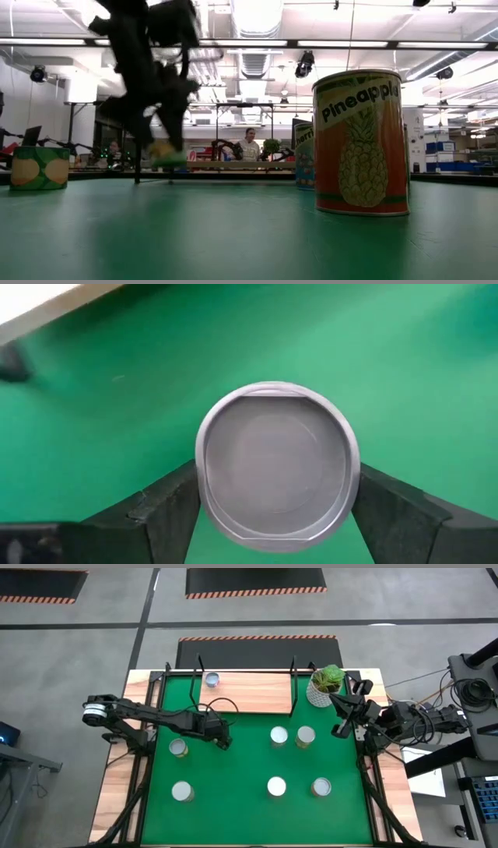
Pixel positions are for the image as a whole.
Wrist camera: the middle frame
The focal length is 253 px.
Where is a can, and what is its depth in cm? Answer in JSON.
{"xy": [272, 463], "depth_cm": 10.0}
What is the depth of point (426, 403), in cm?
18.2
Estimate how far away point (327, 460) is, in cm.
9.9
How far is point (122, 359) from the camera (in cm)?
15.8
